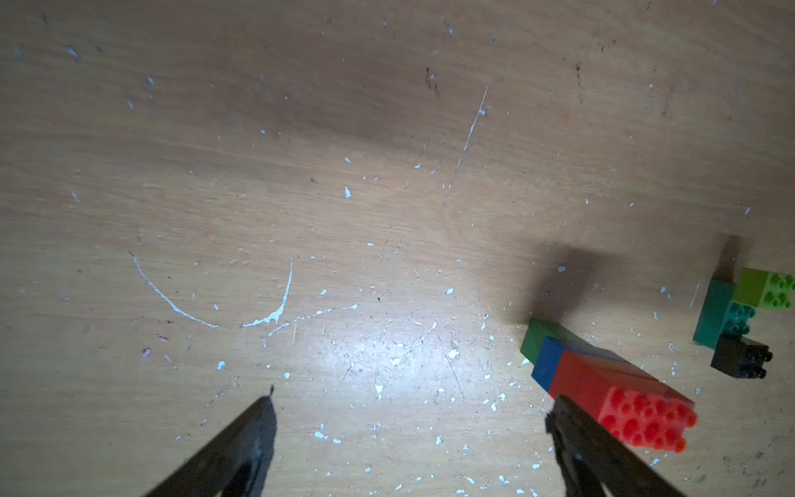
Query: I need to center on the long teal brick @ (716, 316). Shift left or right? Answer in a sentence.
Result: Horizontally, the long teal brick @ (716, 316) is offset from the gripper to the right.
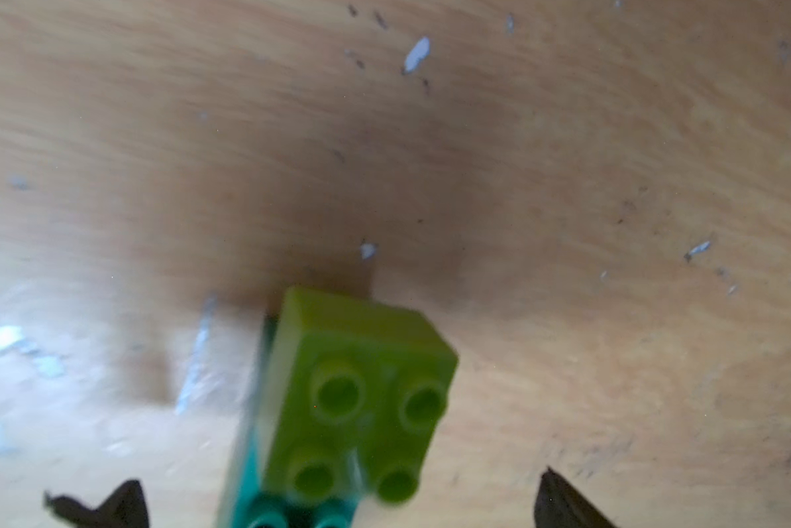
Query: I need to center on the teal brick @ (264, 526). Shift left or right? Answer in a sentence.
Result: Horizontally, the teal brick @ (264, 526) is offset from the gripper to the left.
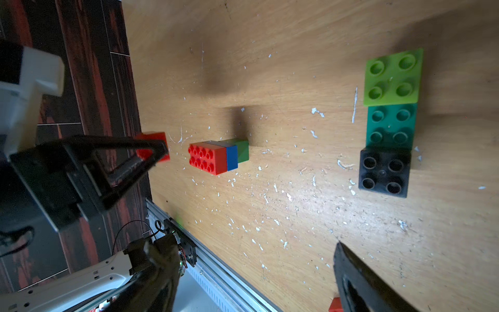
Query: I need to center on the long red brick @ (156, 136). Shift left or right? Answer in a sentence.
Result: Horizontally, the long red brick @ (156, 136) is offset from the gripper to the left.
